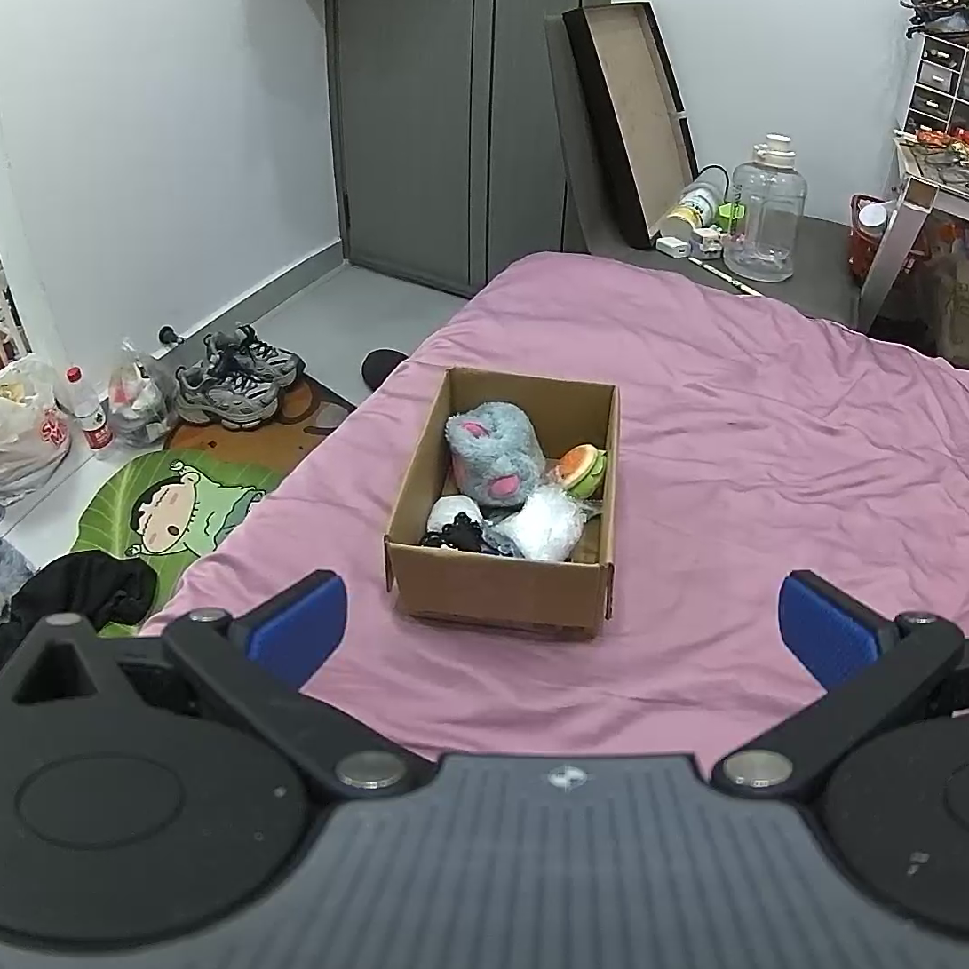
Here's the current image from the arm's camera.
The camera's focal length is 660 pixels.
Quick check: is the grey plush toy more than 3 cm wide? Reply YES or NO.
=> YES
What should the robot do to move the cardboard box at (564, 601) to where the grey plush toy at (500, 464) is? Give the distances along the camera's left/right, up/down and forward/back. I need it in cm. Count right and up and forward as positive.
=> (-5.2, 9.2, 8.1)
